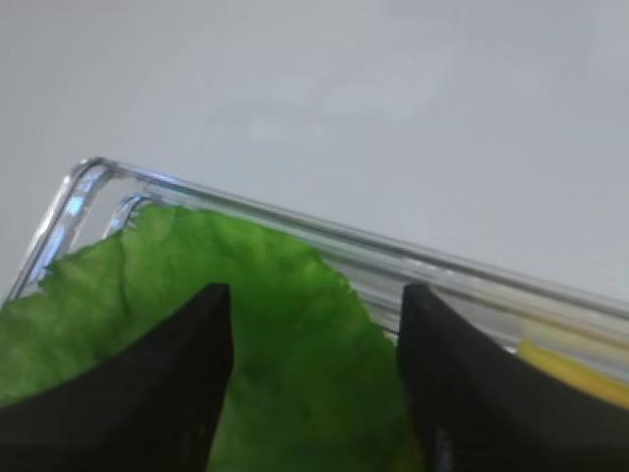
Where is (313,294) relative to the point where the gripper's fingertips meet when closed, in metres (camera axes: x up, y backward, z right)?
(0.005, -0.012, -0.001)

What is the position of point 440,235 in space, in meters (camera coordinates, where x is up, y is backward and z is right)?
(-0.005, -0.174, 0.045)

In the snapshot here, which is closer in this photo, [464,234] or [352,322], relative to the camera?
[352,322]

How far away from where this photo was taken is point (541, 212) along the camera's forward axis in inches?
6.50

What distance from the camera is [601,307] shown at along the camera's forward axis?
14.8 centimetres

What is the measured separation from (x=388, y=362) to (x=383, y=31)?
0.149 m

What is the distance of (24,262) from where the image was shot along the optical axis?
0.235 m

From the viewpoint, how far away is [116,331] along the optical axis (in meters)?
0.138

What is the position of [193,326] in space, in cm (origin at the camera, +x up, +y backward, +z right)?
(-2.0, -9.2, -2.4)

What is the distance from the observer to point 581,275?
15.4cm

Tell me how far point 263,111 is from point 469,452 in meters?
0.177

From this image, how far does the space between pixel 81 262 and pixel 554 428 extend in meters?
0.124

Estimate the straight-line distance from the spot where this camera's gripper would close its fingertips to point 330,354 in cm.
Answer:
1.5

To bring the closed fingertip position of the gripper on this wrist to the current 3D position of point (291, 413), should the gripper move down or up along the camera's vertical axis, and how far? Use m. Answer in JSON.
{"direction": "down", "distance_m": 0.027}

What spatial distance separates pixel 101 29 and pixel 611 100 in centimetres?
26.1

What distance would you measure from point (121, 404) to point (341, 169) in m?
0.145

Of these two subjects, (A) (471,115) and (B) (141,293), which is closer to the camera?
(B) (141,293)

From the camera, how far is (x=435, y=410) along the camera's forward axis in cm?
9.2

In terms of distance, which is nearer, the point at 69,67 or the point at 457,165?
the point at 457,165

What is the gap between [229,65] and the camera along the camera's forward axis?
237 mm

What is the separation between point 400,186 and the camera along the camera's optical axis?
0.186 m

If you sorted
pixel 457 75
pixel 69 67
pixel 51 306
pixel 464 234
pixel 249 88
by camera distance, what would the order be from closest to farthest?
pixel 51 306, pixel 464 234, pixel 457 75, pixel 249 88, pixel 69 67

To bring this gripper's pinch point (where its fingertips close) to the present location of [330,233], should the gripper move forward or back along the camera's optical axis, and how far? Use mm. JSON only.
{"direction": "forward", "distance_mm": 63}

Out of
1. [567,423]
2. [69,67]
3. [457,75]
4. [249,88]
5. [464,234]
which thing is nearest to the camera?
[567,423]

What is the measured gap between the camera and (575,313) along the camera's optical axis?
0.487 feet

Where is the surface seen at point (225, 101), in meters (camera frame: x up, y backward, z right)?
(0.057, -0.230, -0.044)

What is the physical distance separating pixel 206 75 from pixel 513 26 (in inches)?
5.57
